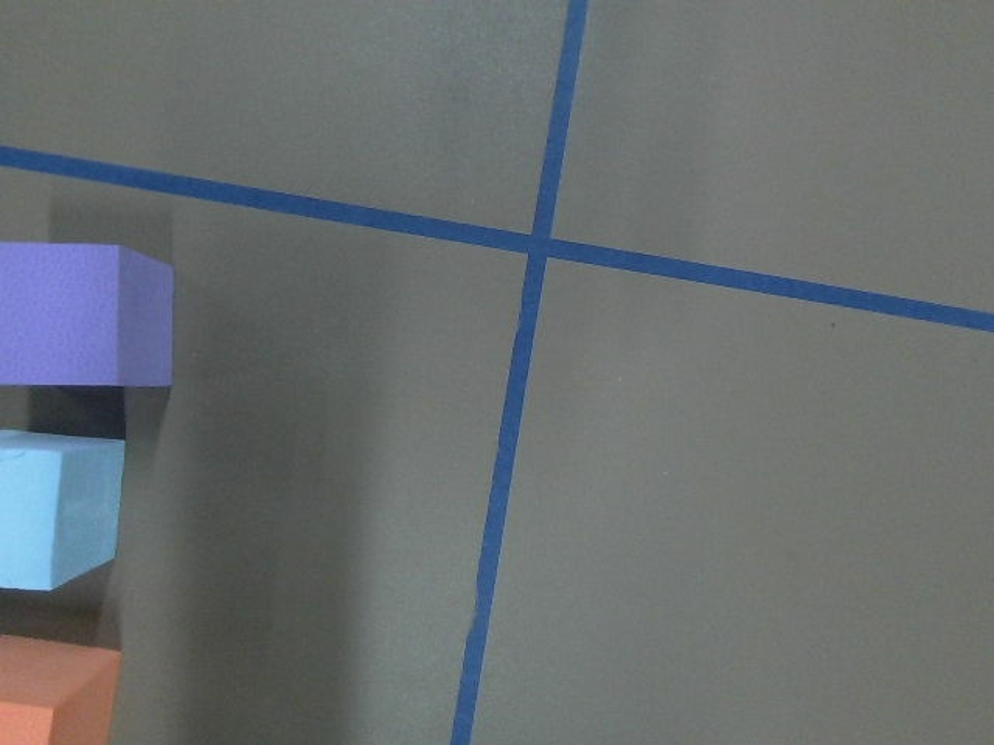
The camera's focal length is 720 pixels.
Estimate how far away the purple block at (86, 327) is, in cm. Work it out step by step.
Actual size ~ 6.1 cm
Endpoints: (86, 244), (86, 385)
Apparent size = 385 - 244 = 141 px
Distance from the camera = focal length * actual size / apparent size = 720 * 6.1 / 141 = 31.1 cm
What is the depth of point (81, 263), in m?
0.308
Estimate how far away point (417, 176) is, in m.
0.379
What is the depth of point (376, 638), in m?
0.378
